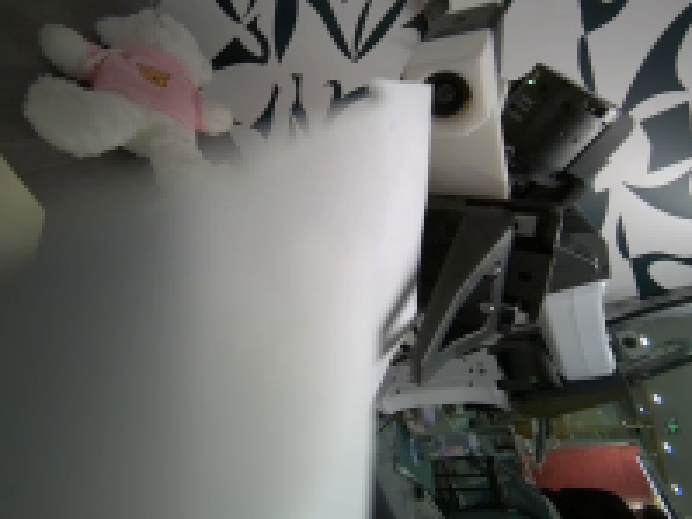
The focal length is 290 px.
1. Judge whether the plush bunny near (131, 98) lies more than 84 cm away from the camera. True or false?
false
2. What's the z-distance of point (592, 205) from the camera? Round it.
61 cm
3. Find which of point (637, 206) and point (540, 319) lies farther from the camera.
point (637, 206)
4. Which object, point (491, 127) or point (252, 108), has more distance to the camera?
point (252, 108)
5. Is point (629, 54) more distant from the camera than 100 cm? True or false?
false
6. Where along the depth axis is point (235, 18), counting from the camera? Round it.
56 cm
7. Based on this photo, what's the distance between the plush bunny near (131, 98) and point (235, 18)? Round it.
35 cm
